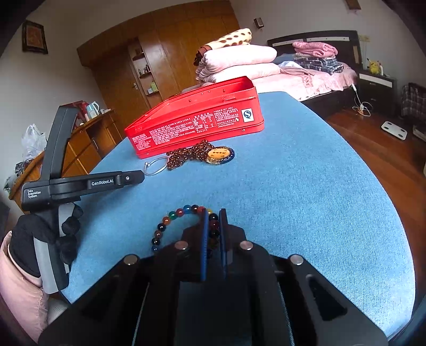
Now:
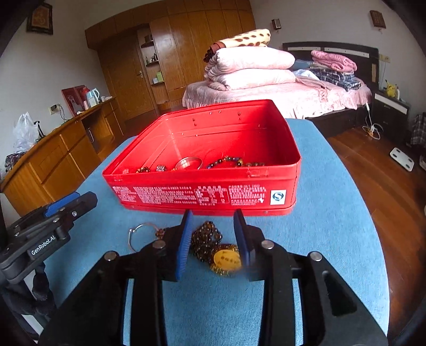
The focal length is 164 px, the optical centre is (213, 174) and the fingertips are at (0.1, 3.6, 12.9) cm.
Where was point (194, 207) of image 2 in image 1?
[193, 137]
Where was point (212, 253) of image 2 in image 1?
[206, 153]
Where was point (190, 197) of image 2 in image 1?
[190, 127]
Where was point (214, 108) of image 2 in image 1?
[204, 89]
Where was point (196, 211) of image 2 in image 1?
[195, 139]
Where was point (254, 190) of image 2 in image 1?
[230, 111]
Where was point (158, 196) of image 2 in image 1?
[167, 133]
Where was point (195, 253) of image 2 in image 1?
[195, 156]
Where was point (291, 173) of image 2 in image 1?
[251, 94]
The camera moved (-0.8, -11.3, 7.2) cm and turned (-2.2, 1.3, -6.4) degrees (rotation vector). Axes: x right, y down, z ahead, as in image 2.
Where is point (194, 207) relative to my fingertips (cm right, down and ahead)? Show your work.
Match in image 1: (193, 137)
Lens distortion: small
Without the rotation = (193, 137) rotated by (2.2, -1.3, 6.4) degrees = (194, 128)
Shift in y = 128 - 207 = -79 px
Pixels from centre = 128 - 174 = -46 px
Depth = (focal length * move down - pixels from centre * move ahead) / shift = (164 * (-11.3) - (-46) * 7.2) / (-79) = (-1853.2 - (-331.2)) / (-79) = -1522 / (-79) = 19.3 cm
Right of the camera = (x - centre x) * depth / focal length = (194 - 213) * 19.3 / 164 = -2.2 cm
Down from the camera = (y - centre y) * depth / focal length = (207 - 174) * 19.3 / 164 = 3.9 cm
From the fingertips = (right, down, depth) - fingertips = (-2.2, 3.9, 19.3) - (0.1, 3.6, 12.9) = (-2.3, 0.3, 6.4) cm
Between the fingers? no
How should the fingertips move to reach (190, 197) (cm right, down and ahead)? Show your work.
Match in image 1: (190, 127)
Lens distortion: small
Without the rotation = (190, 127) rotated by (2.2, -1.3, 6.4) degrees = (192, 117)
Shift in y = 117 - 197 = -80 px
Pixels from centre = 117 - 174 = -57 px
Depth = (focal length * move down - pixels from centre * move ahead) / shift = (164 * (-11.3) - (-57) * 7.2) / (-80) = (-1853.2 - (-410.4)) / (-80) = -1442.8 / (-80) = 18.0 cm
Right of the camera = (x - centre x) * depth / focal length = (190 - 213) * 18.0 / 164 = -2.5 cm
Down from the camera = (y - centre y) * depth / focal length = (197 - 174) * 18.0 / 164 = 2.5 cm
From the fingertips = (right, down, depth) - fingertips = (-2.5, 2.5, 18.0) - (0.1, 3.6, 12.9) = (-2.6, -1.1, 5.1) cm
Between the fingers? no
